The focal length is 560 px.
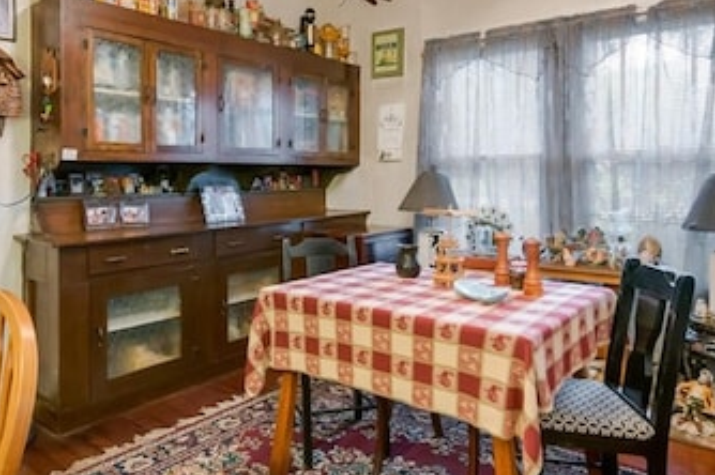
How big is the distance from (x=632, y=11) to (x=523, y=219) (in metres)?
1.42

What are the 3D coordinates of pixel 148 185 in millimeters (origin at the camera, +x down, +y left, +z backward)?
(-350, 1353, -3527)

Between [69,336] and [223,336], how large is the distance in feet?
3.24

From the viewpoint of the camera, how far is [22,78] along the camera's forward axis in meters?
2.76

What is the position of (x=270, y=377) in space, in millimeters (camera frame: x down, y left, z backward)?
(817, 533, -3464)

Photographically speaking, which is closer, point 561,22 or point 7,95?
point 7,95

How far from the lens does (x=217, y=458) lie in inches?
100

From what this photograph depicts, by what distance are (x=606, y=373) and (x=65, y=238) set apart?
8.44ft

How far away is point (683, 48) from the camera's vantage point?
318 cm

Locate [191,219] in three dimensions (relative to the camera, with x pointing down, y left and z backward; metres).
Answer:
(-0.13, 1.09, -3.61)

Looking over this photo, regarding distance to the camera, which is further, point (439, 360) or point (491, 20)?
point (491, 20)

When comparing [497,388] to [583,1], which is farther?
[583,1]

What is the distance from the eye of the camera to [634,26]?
3.31 metres

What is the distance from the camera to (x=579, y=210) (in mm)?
3597

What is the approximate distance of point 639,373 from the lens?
2.14 m

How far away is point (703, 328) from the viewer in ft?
9.92

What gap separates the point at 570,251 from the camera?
11.4ft

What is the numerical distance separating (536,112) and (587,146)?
40 centimetres

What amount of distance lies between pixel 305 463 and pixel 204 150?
1.94m

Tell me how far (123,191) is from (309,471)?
1.92 metres

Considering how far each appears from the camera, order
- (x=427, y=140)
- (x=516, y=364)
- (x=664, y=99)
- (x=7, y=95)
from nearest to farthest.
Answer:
(x=516, y=364) < (x=7, y=95) < (x=664, y=99) < (x=427, y=140)

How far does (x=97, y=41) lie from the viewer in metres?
2.84

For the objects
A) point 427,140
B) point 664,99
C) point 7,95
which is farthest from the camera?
point 427,140
